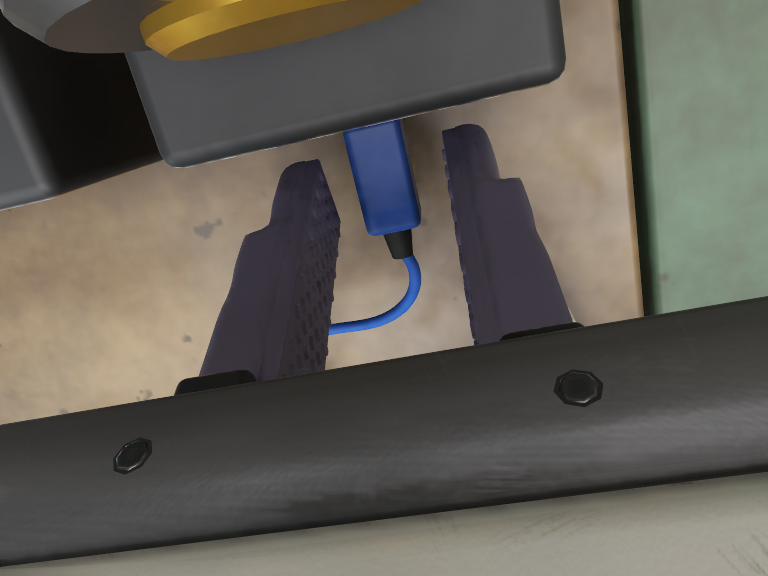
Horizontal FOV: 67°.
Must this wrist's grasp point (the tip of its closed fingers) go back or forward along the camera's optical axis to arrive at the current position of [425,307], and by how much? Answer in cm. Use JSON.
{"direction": "forward", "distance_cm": 4.1}

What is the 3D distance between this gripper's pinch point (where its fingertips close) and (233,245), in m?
0.065

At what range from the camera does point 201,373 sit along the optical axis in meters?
0.094

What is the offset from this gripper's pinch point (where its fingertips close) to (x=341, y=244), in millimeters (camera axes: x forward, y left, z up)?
(35, 15, -15)

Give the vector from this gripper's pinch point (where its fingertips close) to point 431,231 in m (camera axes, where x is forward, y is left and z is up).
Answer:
(0.031, -0.014, -0.011)

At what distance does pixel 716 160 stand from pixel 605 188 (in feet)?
0.103

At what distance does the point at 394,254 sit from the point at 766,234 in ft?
0.374

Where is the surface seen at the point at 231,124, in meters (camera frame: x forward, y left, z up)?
(0.115, 0.030, 0.033)

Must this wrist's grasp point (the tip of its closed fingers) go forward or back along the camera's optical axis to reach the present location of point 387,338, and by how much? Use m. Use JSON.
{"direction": "forward", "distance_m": 0.046}

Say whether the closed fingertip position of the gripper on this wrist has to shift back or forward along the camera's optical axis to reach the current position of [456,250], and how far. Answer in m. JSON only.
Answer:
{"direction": "forward", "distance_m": 0.033}

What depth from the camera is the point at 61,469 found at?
68mm

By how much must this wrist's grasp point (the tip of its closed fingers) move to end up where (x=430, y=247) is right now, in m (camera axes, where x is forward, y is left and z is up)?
(0.033, -0.014, -0.016)

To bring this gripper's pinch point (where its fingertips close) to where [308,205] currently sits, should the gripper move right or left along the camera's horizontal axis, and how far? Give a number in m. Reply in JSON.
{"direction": "left", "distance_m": 0.018}

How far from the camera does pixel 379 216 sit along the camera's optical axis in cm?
14.3

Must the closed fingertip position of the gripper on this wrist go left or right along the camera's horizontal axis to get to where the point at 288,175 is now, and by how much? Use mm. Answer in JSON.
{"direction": "left", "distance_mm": 24}

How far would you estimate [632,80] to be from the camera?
16.7 cm

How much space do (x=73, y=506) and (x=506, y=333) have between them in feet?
0.191

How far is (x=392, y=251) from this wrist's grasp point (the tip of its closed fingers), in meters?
0.019

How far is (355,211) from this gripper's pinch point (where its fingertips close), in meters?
0.033

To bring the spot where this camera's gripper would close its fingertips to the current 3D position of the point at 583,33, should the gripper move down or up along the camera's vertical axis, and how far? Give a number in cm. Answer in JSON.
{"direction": "up", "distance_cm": 4.1}
